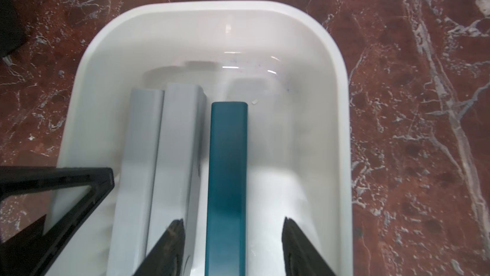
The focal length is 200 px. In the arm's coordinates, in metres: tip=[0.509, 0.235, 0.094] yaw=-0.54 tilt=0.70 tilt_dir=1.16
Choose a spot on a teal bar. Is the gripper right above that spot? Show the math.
Teal bar: at (225, 245)
Going straight down, the gripper lands at: (239, 213)
Error right in the picture ~ -0.008 m
Error up in the picture ~ -0.019 m
Picture right, in the arm's axes = (cos(yaw), sin(yaw)) = (cos(-0.54), sin(-0.54)) = (0.858, -0.514)
Picture up, in the arm's axes = (-sin(yaw), cos(yaw)) = (0.514, 0.858)
Move = error right * picture right + error up * picture up = -0.008 * (0.858, -0.514) + (-0.019) * (0.514, 0.858) = (-0.017, -0.012) m
Goal = tip + move = (0.509, 0.235) + (-0.017, -0.012) = (0.492, 0.223) m
Distance to move = sqrt((-0.017)**2 + (-0.012)**2) = 0.021 m
Lined up (within 0.02 m)? 0.021 >= 0.02, so no
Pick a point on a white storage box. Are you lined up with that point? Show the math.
White storage box: at (261, 56)
Going straight down, the gripper lands at: (239, 213)
Error right in the picture ~ 0.018 m
Error up in the picture ~ 0.118 m
Picture right, in the arm's axes = (cos(yaw), sin(yaw)) = (cos(-0.54), sin(-0.54)) = (0.858, -0.514)
Picture up, in the arm's axes = (-sin(yaw), cos(yaw)) = (0.514, 0.858)
Move = error right * picture right + error up * picture up = 0.018 * (0.858, -0.514) + 0.118 * (0.514, 0.858) = (0.076, 0.092) m
Goal = tip + move = (0.509, 0.235) + (0.076, 0.092) = (0.585, 0.327) m
Distance to move = sqrt(0.076**2 + 0.092**2) = 0.119 m
Lined up (within 0.02 m)? 0.119 >= 0.02, so no
